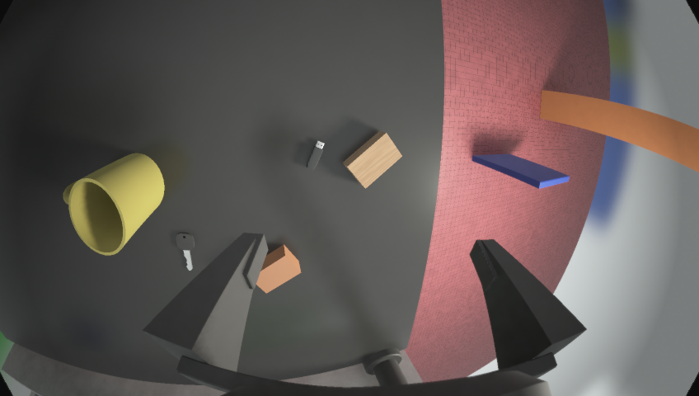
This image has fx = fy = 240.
(1) what depth is the plug @ (315, 155) at
No need to be exact.
Solution: 10 inches.
(2) Nearer to camera: the mug @ (128, 192), or the key @ (185, 246)?
Solution: The mug.
(3) Which is farther out, pixel (247, 229) or pixel (489, 68)?
Solution: Pixel (489, 68).
(4) Distance from camera: which is greater, pixel (508, 7) or pixel (324, 197)?
Solution: Pixel (508, 7).
(5) Is pixel (334, 355) or is the block @ (372, 158) the farther one from the camera?
Solution: Pixel (334, 355).
(6) Depth-wise, which is further back, pixel (484, 52) or pixel (363, 310)?
Solution: Pixel (484, 52).
(7) Distance from the mug @ (128, 192) to the block @ (372, 158)? No need to be exact.
Solution: 10 inches.
